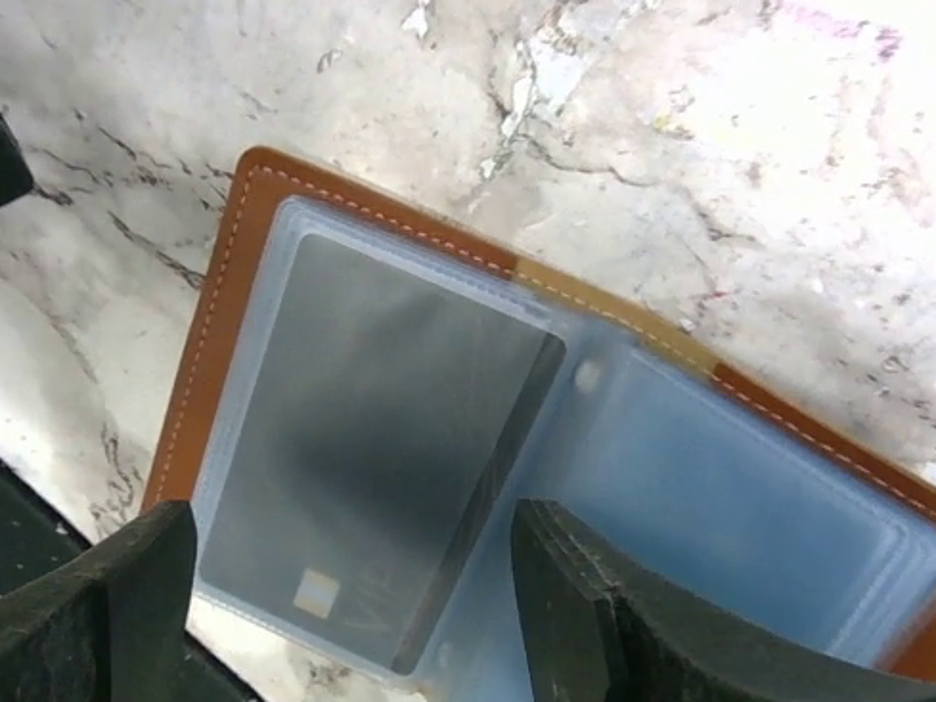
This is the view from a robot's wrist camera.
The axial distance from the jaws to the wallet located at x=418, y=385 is 0.027 m.
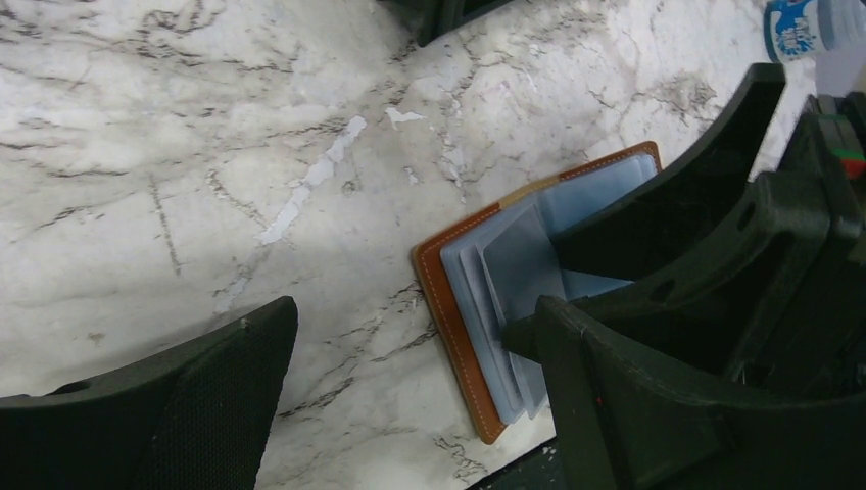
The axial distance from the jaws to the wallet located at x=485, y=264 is 0.039 m.
